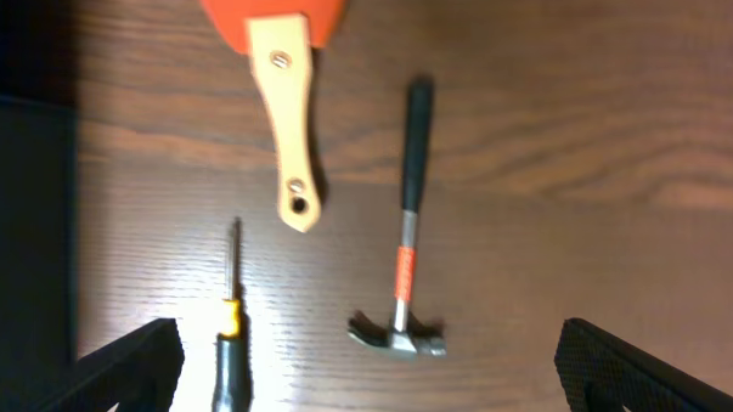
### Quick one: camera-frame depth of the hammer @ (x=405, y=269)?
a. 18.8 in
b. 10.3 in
b. 10.3 in

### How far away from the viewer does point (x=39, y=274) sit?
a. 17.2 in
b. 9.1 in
b. 9.1 in

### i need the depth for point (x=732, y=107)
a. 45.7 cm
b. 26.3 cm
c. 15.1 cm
b. 26.3 cm

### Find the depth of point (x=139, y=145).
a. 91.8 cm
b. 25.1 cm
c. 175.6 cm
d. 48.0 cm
b. 25.1 cm

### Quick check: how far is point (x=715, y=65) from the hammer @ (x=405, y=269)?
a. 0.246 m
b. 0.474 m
a. 0.246 m

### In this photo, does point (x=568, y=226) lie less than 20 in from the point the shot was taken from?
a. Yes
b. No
a. Yes

